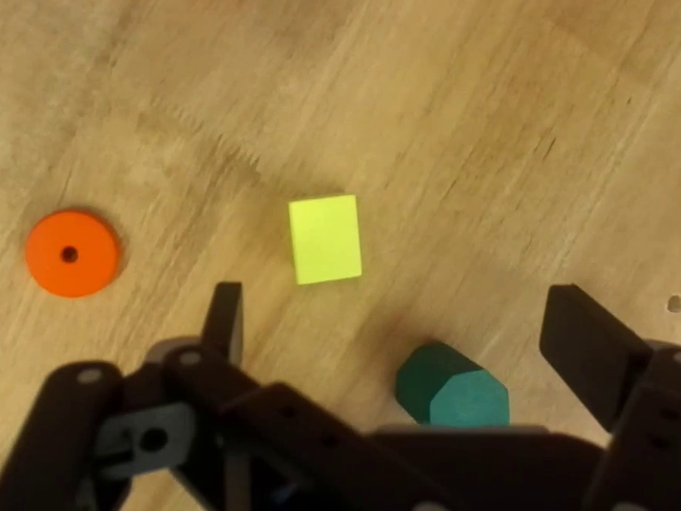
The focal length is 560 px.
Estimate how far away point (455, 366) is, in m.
0.25
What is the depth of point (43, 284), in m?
0.23
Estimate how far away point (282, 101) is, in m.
0.25
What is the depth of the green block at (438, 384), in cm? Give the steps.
Physical size ≈ 4.9 cm
Edges: (395, 384), (503, 384)
Size in pixels = 503 - 395 = 108 px
Distance from the camera = focal length * physical size / size in pixels = 560 * 4.9 / 108 = 25.4 cm
